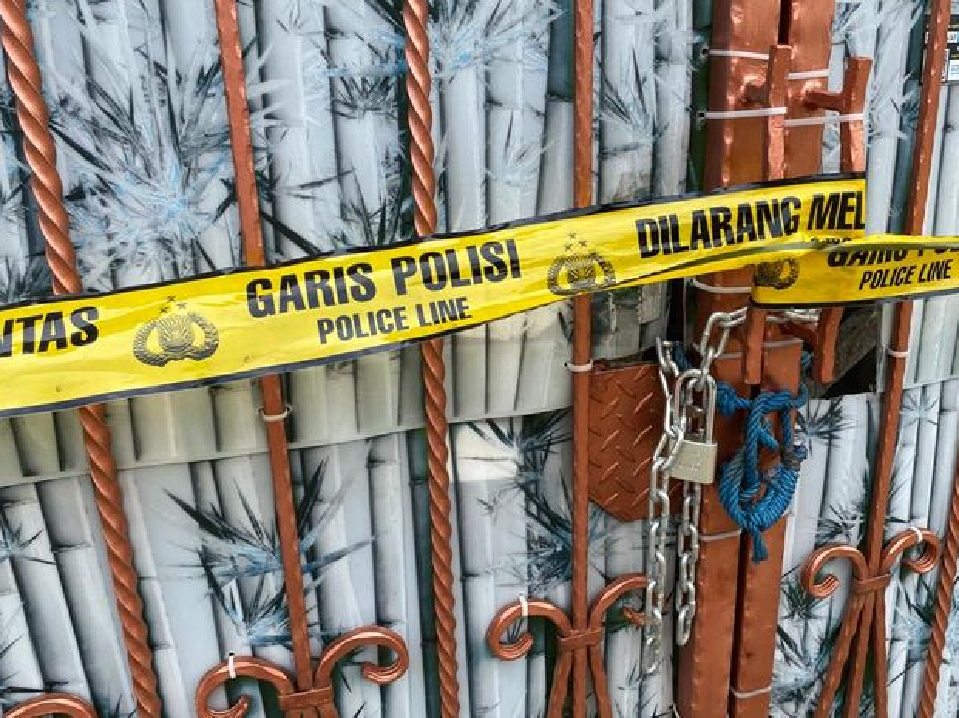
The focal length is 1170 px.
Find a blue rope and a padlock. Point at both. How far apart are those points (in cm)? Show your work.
Blue rope: at (746, 459), depth ≈ 86.8 cm
Padlock: at (698, 434), depth ≈ 88.0 cm
Offset across the image ≈ 3.8 cm
Depth offset = 88.0 - 86.8 = 1.2 cm
Straight-line distance = sqrt(offset across the image^2 + depth offset^2) = sqrt(3.8^2 + 1.2^2) = 4.0 cm
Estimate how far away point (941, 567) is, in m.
1.049
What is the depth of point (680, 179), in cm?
85.3
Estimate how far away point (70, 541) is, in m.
0.789
